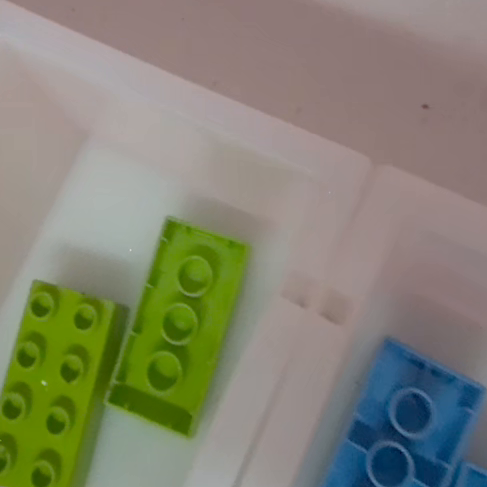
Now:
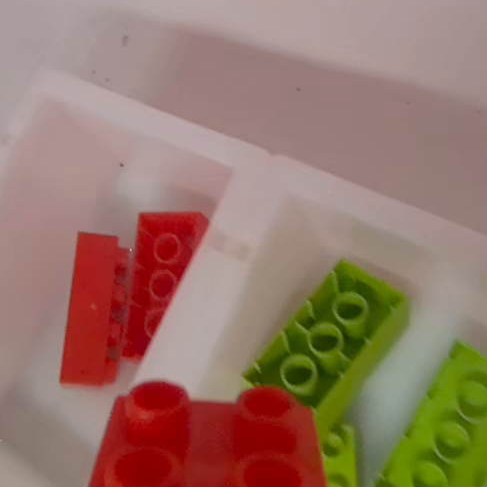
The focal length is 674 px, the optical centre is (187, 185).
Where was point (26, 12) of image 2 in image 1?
out of view
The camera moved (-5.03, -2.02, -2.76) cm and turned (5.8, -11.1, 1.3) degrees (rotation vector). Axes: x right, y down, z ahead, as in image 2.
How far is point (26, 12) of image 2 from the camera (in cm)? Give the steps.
Same point in image 1: out of view, so can't triangulate
Estimated depth ~ 42.9 cm
